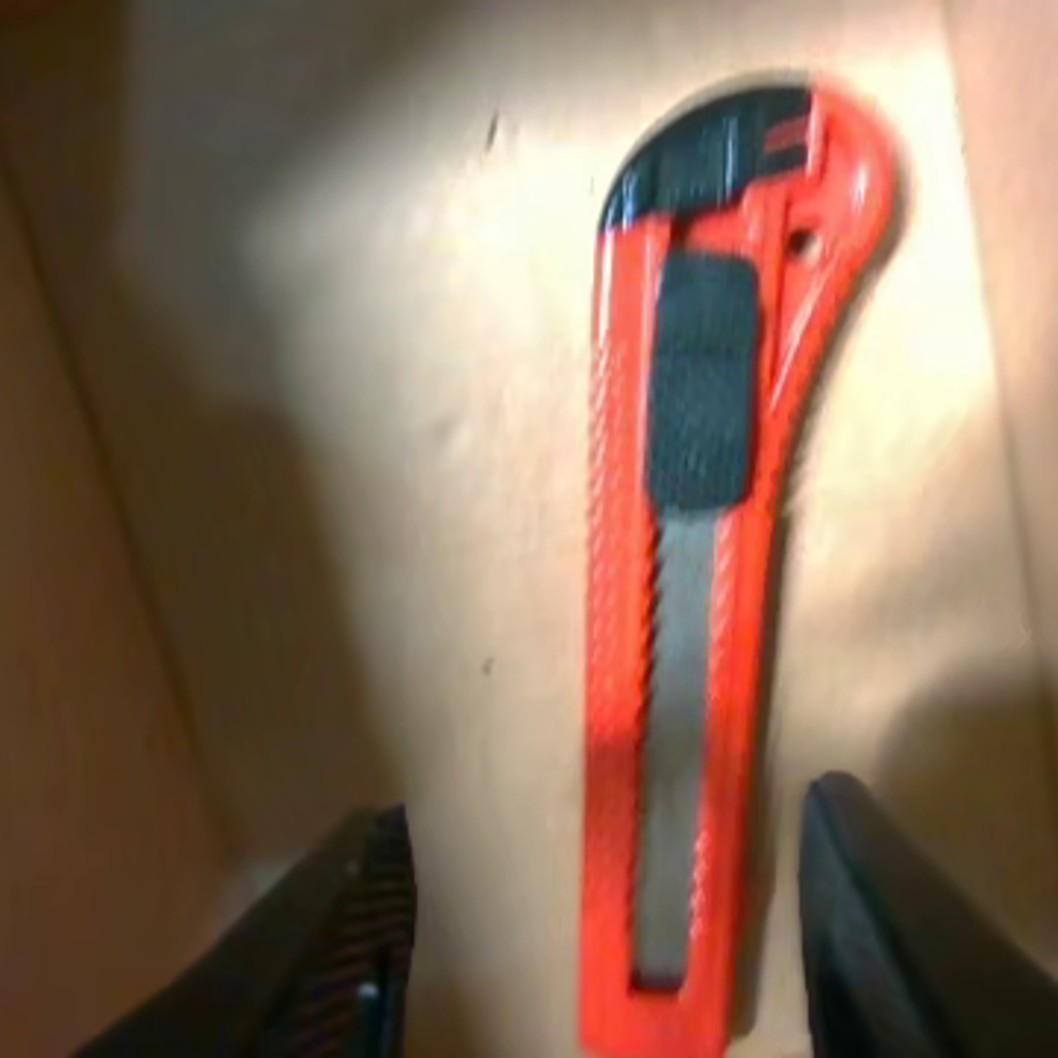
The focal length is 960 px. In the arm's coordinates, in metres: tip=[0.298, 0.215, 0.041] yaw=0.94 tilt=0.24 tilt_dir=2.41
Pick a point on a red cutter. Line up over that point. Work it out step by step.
Red cutter: pixel (747, 216)
Where the gripper would land: (577, 715)
Gap right in the image ~ 0.021 m
Gap up in the image ~ 0.068 m
Image right, in the arm's axes = (cos(yaw), sin(yaw)) = (cos(0.94), sin(0.94)) = (0.590, 0.808)
Image up, in the arm's axes = (-sin(yaw), cos(yaw)) = (-0.808, 0.590)
Move = gap right * image right + gap up * image up = 0.021 * (0.590, 0.808) + 0.068 * (-0.808, 0.590) = (-0.043, 0.057) m
New position = tip + move = (0.298, 0.215) + (-0.043, 0.057) = (0.255, 0.272) m
Length of the move = sqrt((-0.043)**2 + 0.057**2) = 0.071 m
Lined up already (within 0.02 m)? 0.071 >= 0.02, so no
